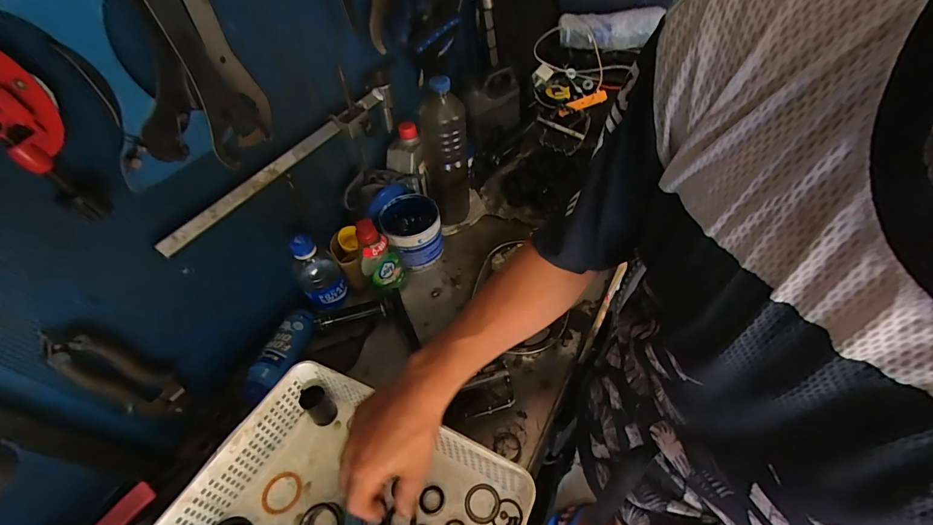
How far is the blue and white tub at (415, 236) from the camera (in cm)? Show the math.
Opposite edges: (413, 193), (413, 270)
Real size parallel to the image plane ≈ 13.5 cm
Apparent size = 270 - 193 = 77 px
Focal length ≈ 390 px
Depth = focal length * real size / apparent size = 390 * 13.5 / 77 = 68.4 cm
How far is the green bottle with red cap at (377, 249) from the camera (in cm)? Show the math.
Opposite edges: (357, 221), (396, 287)
Real size parallel to the image plane ≈ 12.0 cm
Apparent size = sqrt((396 - 357)^2 + (287 - 221)^2) = 77 px
Depth = focal length * real size / apparent size = 390 * 12.0 / 77 = 60.8 cm
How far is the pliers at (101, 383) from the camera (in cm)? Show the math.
Opposite edges: (40, 335), (183, 408)
Real size parallel to the image plane ≈ 17.7 cm
Apparent size = sqrt((183 - 40)^2 + (408 - 335)^2) = 161 px
Depth = focal length * real size / apparent size = 390 * 17.7 / 161 = 42.9 cm
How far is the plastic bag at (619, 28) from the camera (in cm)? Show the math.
Opposite edges: (558, 23), (665, 13)
Real size parallel to the image plane ≈ 26.3 cm
Apparent size = sqrt((665 - 558)^2 + (23 - 13)^2) = 107 px
Depth = focal length * real size / apparent size = 390 * 26.3 / 107 = 95.9 cm
